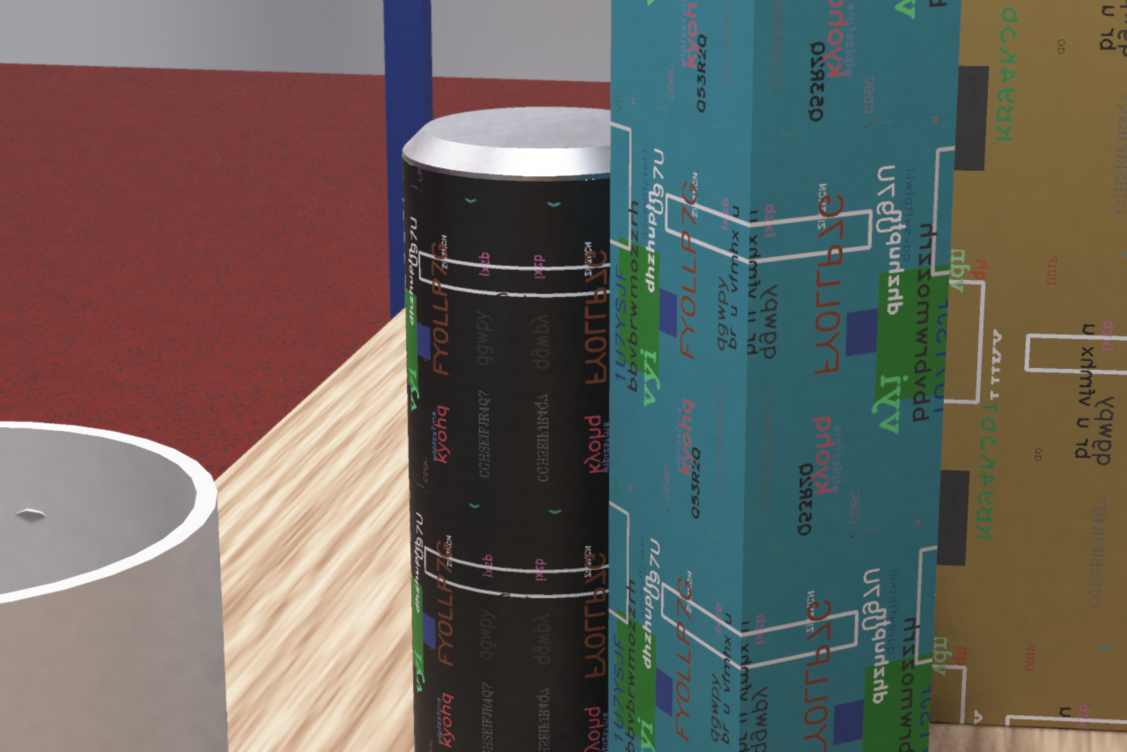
### Which is closest to the camera between point 54,682 and point 146,430?
Point 54,682 is closer to the camera.

### If you stretched a string from point 648,328 straight to point 54,682, how long would it be?
The distance is about 124 millimeters.

### How much distance separates the camera from point 657,534?
Roughly 409 millimeters from the viewpoint.

### In three-dimensional space, how far apart are point 657,534 and point 399,164?
The distance is about 2100 millimeters.

### Which is farther from the spot the photo was taken from, point 204,508 or point 446,656?
Point 446,656 is further.

### Which is closest to the camera between point 399,164 and point 648,328?
That would be point 648,328.

